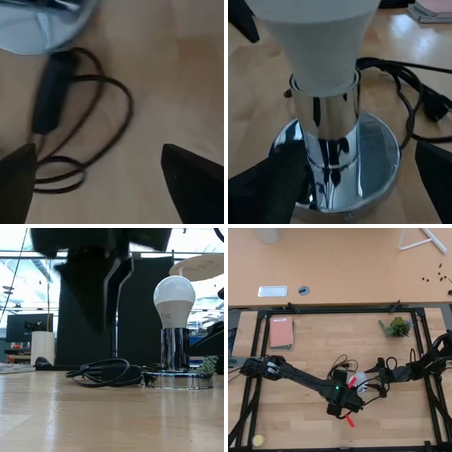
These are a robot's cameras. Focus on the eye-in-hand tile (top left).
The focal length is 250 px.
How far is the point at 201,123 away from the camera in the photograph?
0.586 feet

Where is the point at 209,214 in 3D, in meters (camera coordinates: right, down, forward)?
(0.028, 0.030, 0.077)

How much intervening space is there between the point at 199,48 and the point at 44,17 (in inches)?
4.14

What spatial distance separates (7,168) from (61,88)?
0.343 ft

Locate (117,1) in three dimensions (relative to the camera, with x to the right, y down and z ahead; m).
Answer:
(0.004, -0.072, 0.163)

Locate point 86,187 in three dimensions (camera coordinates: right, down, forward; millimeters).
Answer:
(-22, 66, 215)

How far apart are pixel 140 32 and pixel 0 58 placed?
0.11 metres

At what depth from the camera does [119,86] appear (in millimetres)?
180

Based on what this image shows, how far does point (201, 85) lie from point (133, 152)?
0.227ft

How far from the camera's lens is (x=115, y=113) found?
0.617ft

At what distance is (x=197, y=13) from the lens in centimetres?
15.8

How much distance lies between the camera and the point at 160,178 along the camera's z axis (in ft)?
0.66

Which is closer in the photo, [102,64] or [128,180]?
[102,64]

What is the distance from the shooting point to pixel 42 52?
0.18 metres

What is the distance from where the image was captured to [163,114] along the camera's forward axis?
182 mm

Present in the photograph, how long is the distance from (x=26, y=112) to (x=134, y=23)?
0.11 metres

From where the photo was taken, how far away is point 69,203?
22.3 cm

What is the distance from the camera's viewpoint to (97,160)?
8.03 inches

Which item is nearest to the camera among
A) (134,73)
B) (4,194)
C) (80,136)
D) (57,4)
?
(4,194)

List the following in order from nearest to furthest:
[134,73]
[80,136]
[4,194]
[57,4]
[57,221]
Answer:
[4,194] < [57,4] < [134,73] < [80,136] < [57,221]

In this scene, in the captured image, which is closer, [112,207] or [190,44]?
[190,44]

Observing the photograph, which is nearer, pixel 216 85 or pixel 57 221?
pixel 216 85
